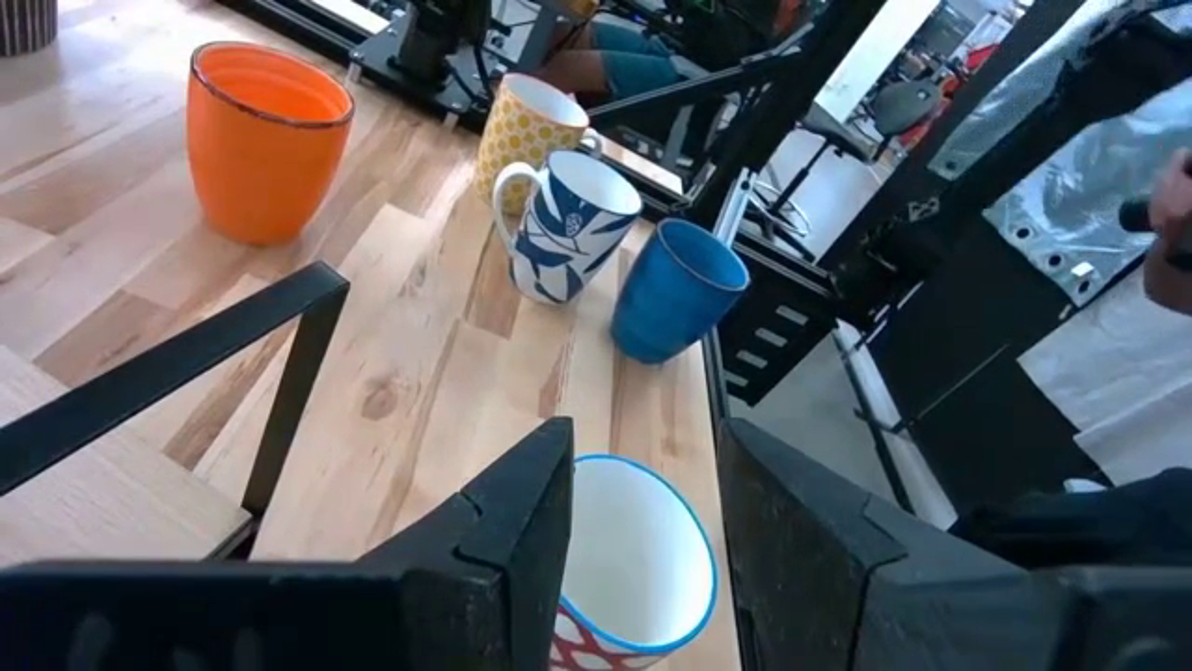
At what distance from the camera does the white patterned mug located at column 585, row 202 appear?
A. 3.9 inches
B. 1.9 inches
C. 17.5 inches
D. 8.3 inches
C. 17.5 inches
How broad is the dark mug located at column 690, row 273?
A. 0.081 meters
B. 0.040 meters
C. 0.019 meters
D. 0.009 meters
A. 0.081 meters
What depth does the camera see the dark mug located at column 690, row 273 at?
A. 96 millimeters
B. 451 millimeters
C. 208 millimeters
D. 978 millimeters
B. 451 millimeters
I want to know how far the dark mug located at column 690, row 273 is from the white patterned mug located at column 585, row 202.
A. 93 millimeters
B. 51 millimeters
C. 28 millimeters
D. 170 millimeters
A. 93 millimeters
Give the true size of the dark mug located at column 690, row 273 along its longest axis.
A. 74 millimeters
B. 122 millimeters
B. 122 millimeters
